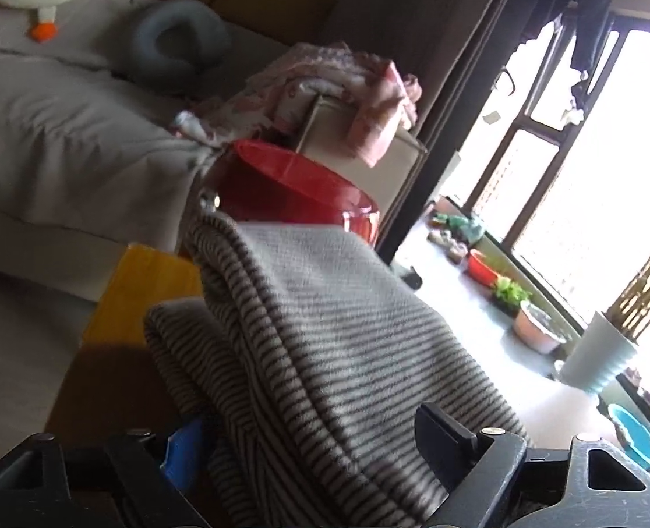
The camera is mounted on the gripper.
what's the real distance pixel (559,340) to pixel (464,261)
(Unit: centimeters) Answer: About 98.1 centimeters.
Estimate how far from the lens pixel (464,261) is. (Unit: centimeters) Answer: About 292.8 centimeters.
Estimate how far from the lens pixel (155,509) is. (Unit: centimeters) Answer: About 6.5 centimeters.
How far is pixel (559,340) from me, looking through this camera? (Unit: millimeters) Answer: About 2097 millimeters.
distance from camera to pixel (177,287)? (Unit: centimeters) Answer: About 28.0 centimeters.
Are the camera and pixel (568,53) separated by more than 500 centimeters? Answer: No.
